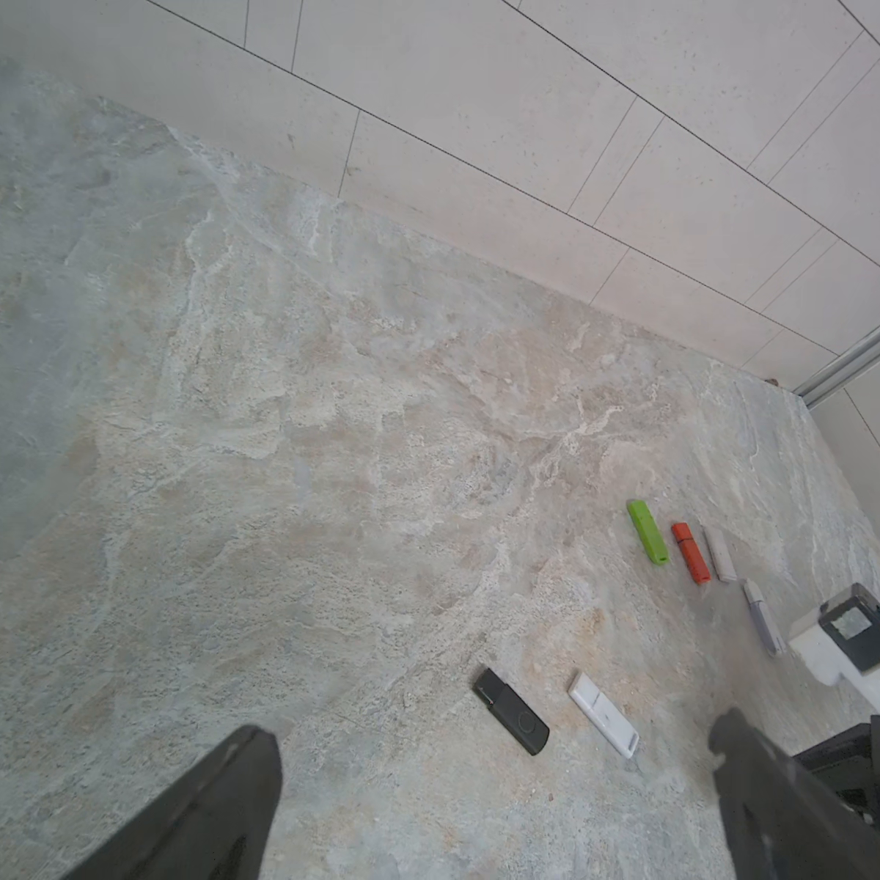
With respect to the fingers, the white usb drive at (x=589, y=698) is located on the right.
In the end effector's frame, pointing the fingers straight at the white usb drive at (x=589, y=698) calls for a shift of 59mm right and 186mm down.
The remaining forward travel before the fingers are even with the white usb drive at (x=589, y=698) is 158mm.
